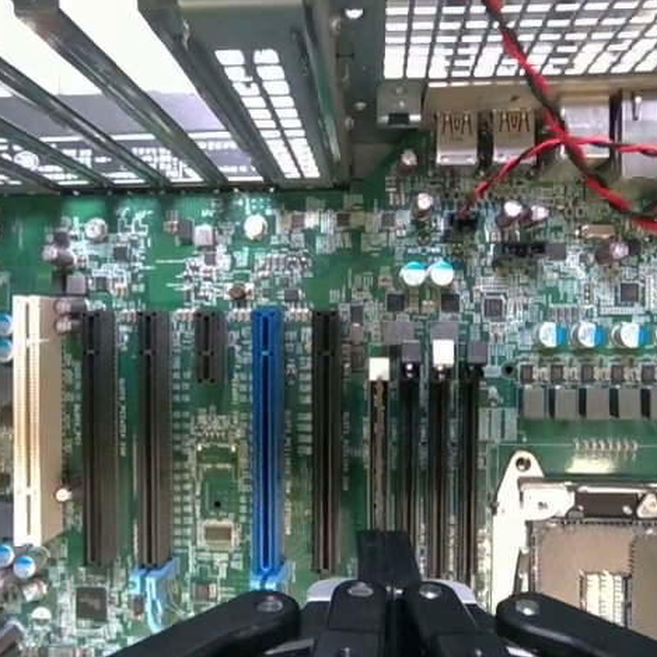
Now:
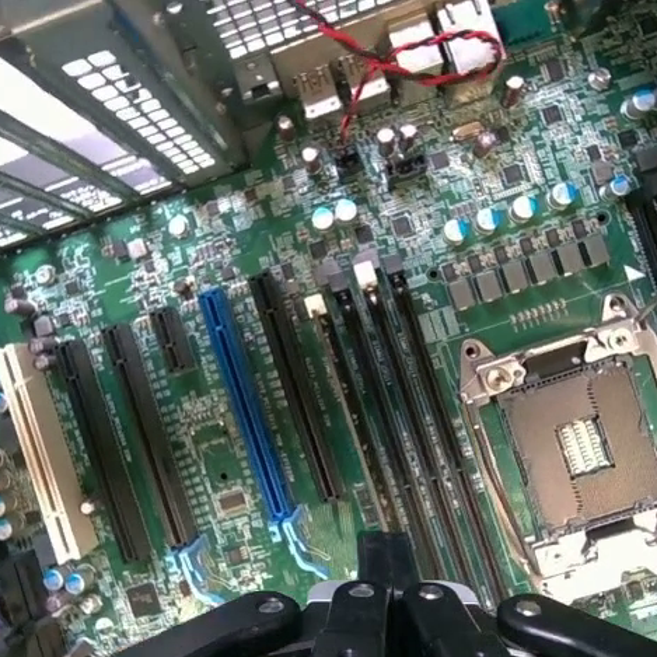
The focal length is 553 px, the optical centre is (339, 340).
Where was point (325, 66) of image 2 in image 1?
[474, 113]
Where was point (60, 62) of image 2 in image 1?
[215, 46]
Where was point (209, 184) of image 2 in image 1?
[302, 191]
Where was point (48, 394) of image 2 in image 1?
[59, 358]
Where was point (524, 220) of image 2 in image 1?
[625, 347]
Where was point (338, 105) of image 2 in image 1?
[474, 160]
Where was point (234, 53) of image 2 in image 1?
[389, 74]
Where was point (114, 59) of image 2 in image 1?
[277, 60]
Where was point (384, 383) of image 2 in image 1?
[419, 465]
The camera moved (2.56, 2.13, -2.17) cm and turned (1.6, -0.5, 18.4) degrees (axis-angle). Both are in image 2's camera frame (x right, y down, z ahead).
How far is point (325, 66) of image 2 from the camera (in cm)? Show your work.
Same point in image 1: (474, 113)
Lens distortion: small
With the camera's turn undone = (474, 113) rotated by (-1.6, 0.5, -18.4) degrees = (402, 99)
Parallax in x = 402 - 325 = 77 px
Pixels from centre = 402 - 339 = 63 px
Depth = (focal length * move right - pixels from centre * move ahead) / parallax = (553 * 2.56 - 63 * (-2.17)) / 77 = (1415.68 - (-136.71)) / 77 = 1552.39 / 77 = 20.2 cm
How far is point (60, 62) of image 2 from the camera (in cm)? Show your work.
Same point in image 1: (215, 46)
Lens distortion: small
With the camera's turn undone = (215, 46) rotated by (-1.6, 0.5, -18.4) degrees = (139, 118)
Parallax in x = 139 - 60 = 79 px
Pixels from centre = 139 - 339 = -200 px
Depth = (focal length * move right - pixels from centre * move ahead) / parallax = (553 * 2.56 - (-200) * (-2.17)) / 79 = (1415.68 - 434) / 79 = 981.68 / 79 = 12.4 cm
